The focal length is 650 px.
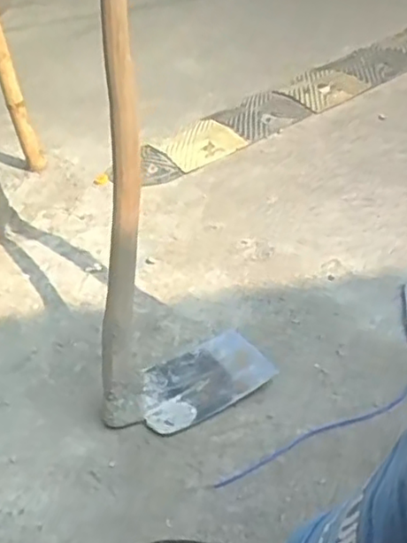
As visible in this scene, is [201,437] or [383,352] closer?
[201,437]

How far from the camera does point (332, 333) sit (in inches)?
47.68

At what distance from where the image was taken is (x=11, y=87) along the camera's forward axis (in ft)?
7.265

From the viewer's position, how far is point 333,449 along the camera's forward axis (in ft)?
3.199

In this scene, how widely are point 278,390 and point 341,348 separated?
0.168 m

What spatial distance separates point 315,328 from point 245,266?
27.4cm

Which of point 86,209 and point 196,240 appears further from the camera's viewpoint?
point 86,209

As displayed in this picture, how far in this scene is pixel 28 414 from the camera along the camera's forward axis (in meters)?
1.096

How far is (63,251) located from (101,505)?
79.8cm

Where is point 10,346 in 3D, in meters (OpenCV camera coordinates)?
(-0.375, 0.144, 1.270)

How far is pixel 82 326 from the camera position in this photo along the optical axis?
1.276 metres

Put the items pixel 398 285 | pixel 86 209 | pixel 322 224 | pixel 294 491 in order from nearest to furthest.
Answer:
pixel 294 491 < pixel 398 285 < pixel 322 224 < pixel 86 209

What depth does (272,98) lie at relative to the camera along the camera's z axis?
2261 mm

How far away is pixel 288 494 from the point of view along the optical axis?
3.041ft

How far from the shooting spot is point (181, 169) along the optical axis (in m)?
2.011

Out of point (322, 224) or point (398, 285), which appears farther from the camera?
point (322, 224)

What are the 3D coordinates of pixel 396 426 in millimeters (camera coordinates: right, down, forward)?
(296, 238, 1002)

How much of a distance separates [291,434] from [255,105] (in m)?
1.443

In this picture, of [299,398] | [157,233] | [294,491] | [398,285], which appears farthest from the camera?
[157,233]

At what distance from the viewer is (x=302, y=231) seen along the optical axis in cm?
153.0

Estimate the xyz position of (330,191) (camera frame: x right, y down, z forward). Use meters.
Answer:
(0.327, -0.206, 1.658)

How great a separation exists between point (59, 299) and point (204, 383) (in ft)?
1.380

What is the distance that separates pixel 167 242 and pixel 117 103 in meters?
0.805
